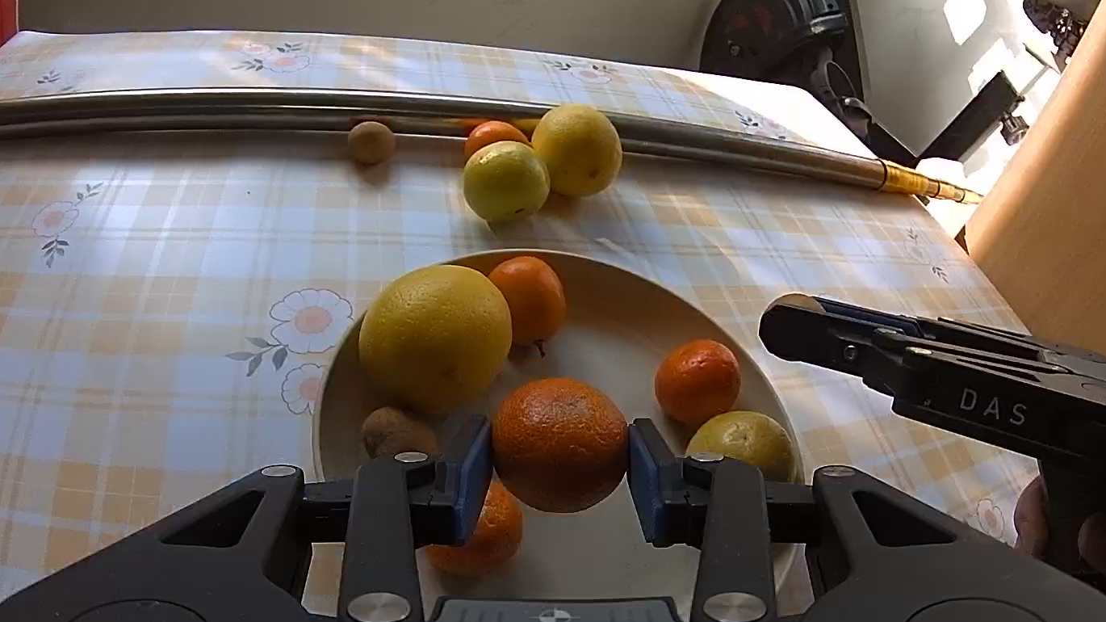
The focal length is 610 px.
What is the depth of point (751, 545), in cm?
7.3
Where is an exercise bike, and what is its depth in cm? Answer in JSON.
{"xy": [785, 23], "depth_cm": 120.3}
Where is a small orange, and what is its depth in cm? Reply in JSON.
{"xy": [695, 384], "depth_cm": 25.0}
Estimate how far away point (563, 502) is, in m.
0.13
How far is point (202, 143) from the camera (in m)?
0.33
